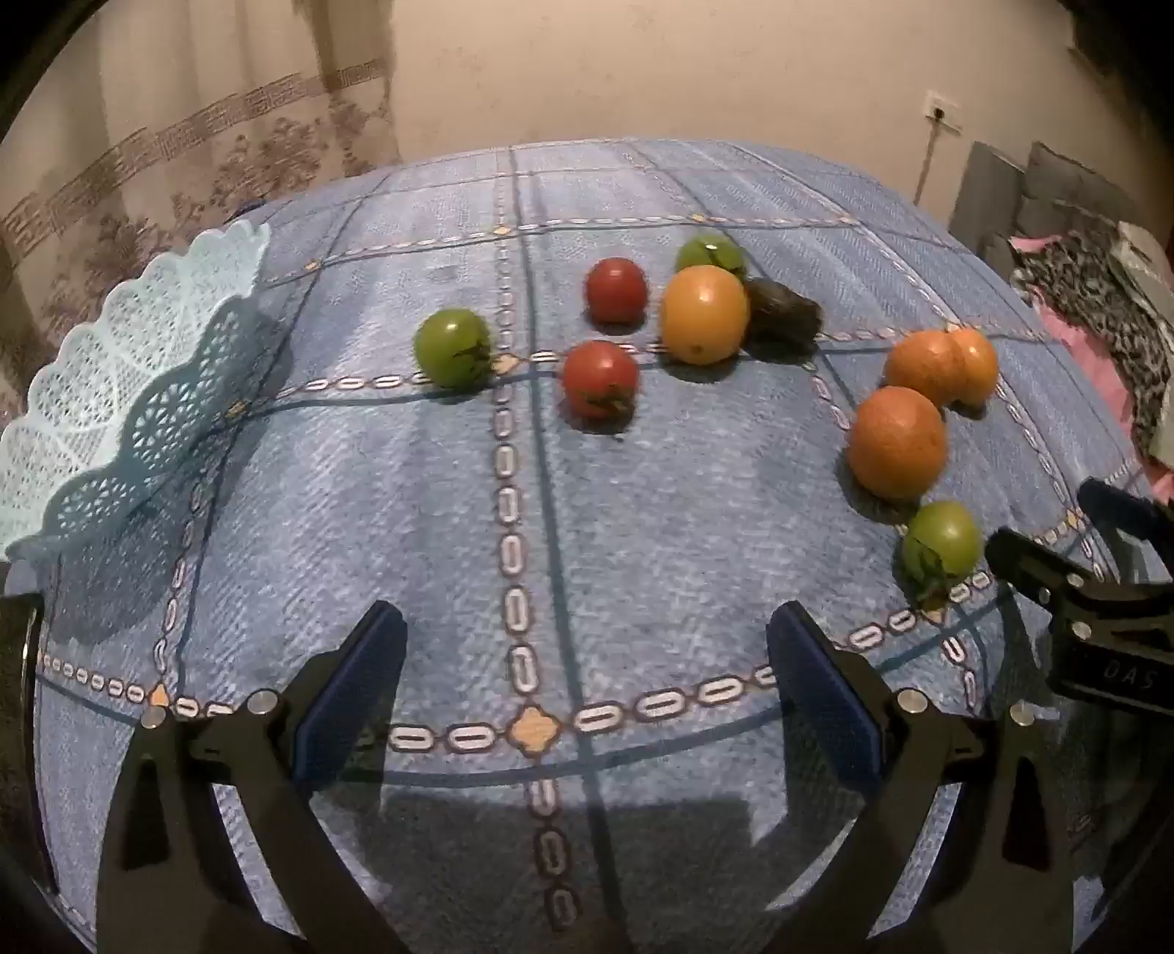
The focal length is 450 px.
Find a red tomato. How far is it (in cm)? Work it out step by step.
Location: (601, 376)
Edges: (597, 420), (602, 341)
Size in pixels = sqrt((602 - 597)^2 + (420 - 341)^2) = 79 px
Physical size ≈ 2.6 cm
Depth = focal length * physical size / size in pixels = 450 * 2.6 / 79 = 14.8 cm
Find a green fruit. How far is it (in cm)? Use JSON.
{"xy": [450, 346], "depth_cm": 14.7}
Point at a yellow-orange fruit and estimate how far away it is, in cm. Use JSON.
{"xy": [894, 452], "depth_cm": 11.4}
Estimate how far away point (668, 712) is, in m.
0.100
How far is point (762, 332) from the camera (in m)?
0.169
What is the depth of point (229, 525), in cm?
12.5
